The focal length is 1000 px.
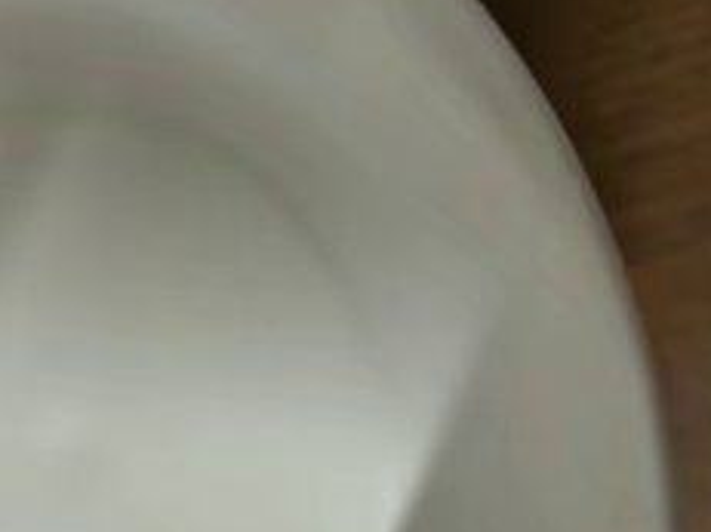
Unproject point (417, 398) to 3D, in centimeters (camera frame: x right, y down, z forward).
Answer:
(1.0, 2.1, 16.0)

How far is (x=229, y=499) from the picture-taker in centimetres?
17.0

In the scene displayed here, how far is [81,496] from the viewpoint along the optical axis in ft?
0.587

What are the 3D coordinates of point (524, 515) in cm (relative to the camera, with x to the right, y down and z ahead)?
(2.7, 4.0, 15.7)

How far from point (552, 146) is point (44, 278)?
0.299 ft

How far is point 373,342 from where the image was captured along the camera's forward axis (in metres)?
0.161

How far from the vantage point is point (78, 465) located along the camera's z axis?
179mm

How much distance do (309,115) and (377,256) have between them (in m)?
0.025

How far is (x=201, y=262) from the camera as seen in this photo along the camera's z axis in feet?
0.555

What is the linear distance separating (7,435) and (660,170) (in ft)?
0.403

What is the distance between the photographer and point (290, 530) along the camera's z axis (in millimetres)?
167

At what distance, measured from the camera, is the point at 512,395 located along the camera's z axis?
0.155 metres

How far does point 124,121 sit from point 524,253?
0.071m

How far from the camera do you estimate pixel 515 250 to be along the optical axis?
154mm

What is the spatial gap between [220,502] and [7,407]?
0.044 metres

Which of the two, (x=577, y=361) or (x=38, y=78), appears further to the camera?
(x=38, y=78)

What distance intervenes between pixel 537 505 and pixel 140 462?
69mm

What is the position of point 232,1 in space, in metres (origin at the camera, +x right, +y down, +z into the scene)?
(-0.020, -0.042, 0.164)

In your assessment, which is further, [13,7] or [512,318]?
[13,7]

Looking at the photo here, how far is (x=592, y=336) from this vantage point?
151 millimetres
